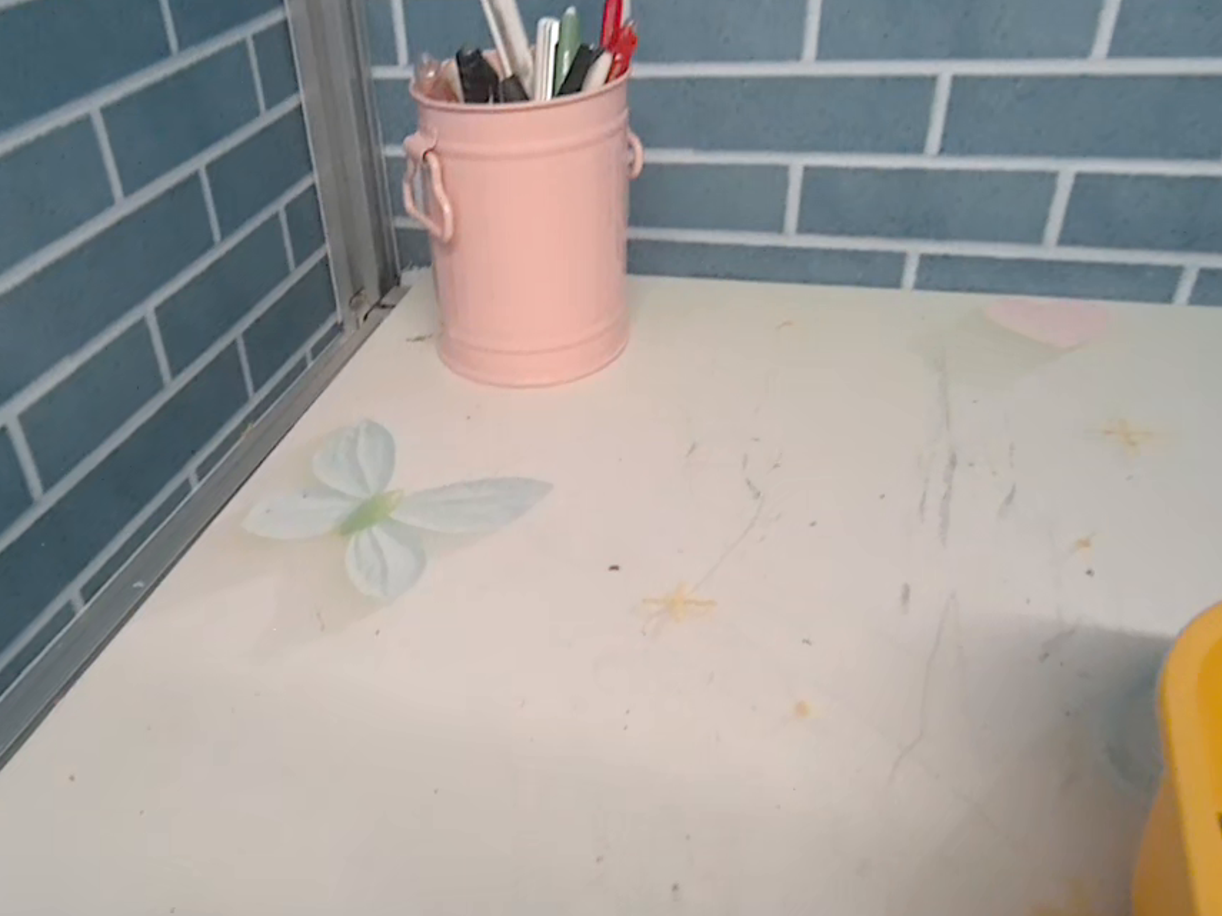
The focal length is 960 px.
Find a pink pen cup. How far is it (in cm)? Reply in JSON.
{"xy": [516, 173], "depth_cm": 39.2}
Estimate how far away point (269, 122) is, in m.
0.52
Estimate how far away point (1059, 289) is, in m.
0.49
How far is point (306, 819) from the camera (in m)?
0.27
